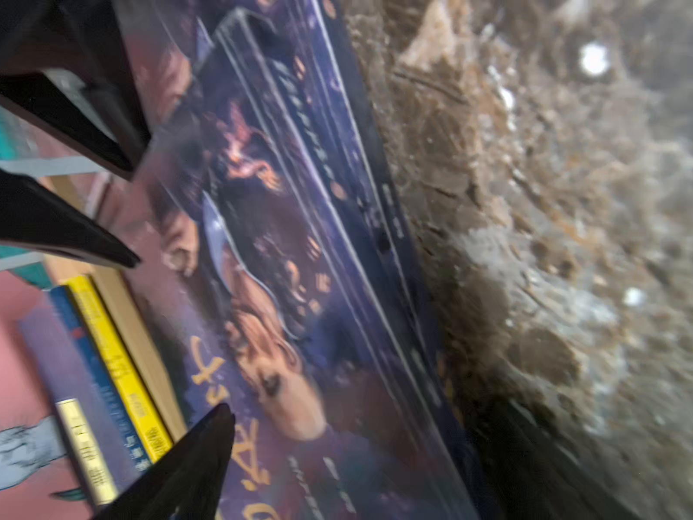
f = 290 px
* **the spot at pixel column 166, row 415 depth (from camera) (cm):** 22.0
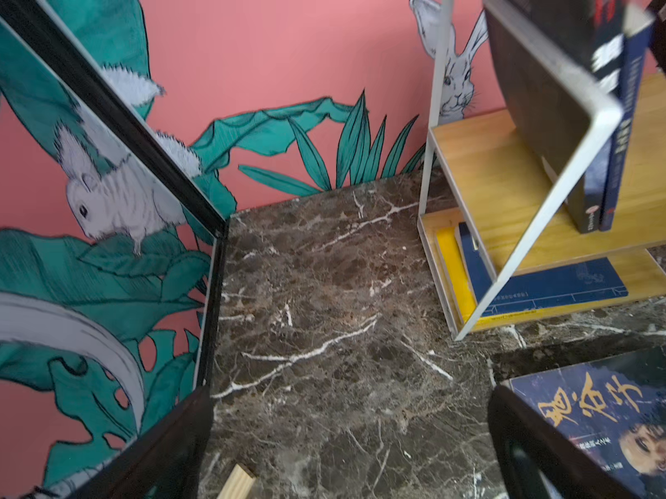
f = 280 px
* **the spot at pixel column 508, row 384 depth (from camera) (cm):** 33.4
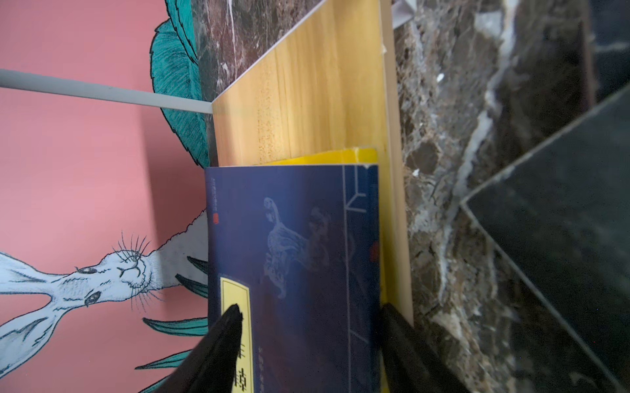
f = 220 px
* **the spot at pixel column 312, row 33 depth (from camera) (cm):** 12.3
